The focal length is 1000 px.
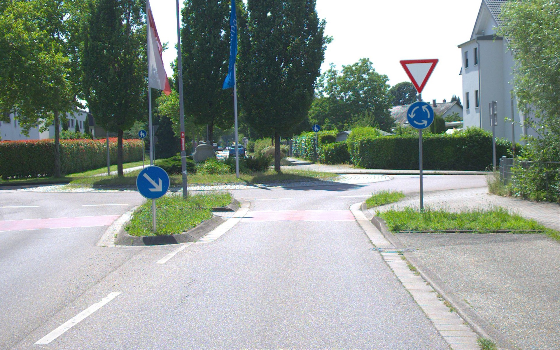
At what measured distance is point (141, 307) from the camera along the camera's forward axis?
997cm

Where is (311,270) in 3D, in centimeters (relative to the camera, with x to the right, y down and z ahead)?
(44, 130, 1319)

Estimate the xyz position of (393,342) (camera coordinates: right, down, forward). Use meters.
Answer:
(0.94, 1.39, 8.19)

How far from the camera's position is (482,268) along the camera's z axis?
42.8ft

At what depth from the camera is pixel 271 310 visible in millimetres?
9734

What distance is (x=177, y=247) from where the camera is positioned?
16.1 meters

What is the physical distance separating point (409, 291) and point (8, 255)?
25.6ft

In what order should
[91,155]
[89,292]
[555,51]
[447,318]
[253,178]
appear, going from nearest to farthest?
[447,318] → [89,292] → [555,51] → [253,178] → [91,155]

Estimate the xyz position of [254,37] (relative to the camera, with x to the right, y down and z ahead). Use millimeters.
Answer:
(-1019, -5655, 42459)

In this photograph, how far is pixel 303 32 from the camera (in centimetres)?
4203

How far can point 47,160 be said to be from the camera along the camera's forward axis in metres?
68.0

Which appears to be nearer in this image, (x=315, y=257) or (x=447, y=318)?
(x=447, y=318)

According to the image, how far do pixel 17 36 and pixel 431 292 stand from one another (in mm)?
41256

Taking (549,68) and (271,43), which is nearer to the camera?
(549,68)

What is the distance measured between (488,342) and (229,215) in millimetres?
16427

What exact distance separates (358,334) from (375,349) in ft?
2.26

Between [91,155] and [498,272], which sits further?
[91,155]

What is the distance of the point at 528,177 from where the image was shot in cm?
2671

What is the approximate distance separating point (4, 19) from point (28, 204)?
65.6 feet

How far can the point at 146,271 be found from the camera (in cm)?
1298

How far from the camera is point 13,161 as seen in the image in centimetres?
6601

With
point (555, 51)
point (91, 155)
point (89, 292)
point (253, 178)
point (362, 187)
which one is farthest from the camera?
point (91, 155)

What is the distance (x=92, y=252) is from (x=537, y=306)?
8.27m
